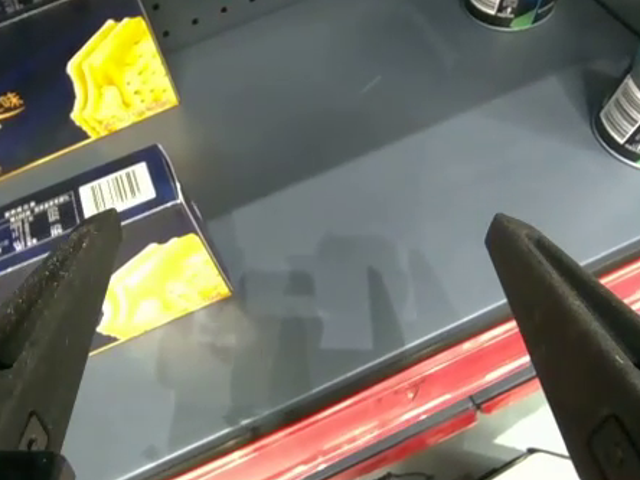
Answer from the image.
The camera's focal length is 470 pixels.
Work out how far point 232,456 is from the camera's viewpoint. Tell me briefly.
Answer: About 24.1 centimeters.
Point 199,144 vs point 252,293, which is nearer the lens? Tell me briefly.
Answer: Looks like point 252,293.
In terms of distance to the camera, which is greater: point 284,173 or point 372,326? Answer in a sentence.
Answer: Point 284,173 lies farther out.
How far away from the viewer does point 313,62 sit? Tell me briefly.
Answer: Looks like 36.7 centimeters.
